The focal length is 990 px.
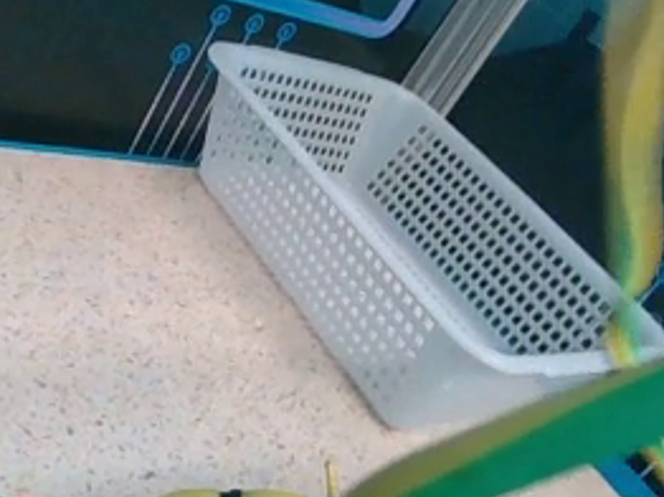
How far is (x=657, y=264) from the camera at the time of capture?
0.824 meters

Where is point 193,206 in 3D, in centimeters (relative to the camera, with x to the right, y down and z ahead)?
(-10.7, -3.3, 75.6)

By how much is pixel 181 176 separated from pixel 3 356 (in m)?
0.297

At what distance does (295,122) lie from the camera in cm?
84.8

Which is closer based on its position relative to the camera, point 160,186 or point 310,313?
point 310,313

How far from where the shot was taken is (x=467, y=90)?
93.6 centimetres

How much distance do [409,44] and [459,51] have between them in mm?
47

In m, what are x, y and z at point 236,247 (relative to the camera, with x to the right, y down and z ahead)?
(-0.073, -0.002, 0.744)

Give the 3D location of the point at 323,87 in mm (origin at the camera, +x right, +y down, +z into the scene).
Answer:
(-9, -139, 849)

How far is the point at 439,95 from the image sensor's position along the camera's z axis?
3.069 feet

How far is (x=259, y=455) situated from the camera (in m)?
0.572

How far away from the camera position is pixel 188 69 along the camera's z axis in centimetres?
76.8

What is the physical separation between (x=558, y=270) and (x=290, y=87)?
10.33 inches

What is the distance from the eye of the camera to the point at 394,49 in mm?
907

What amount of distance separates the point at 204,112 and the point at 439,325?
31.9 cm

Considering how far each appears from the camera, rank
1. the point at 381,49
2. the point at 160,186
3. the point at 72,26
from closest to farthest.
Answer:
the point at 72,26, the point at 160,186, the point at 381,49

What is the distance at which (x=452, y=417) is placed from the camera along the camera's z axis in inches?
26.40

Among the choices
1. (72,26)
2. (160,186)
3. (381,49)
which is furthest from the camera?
(381,49)

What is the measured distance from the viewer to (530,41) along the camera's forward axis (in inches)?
35.14

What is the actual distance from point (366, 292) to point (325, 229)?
5.3 centimetres

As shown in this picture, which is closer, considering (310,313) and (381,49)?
(310,313)

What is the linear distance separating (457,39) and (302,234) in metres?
0.318
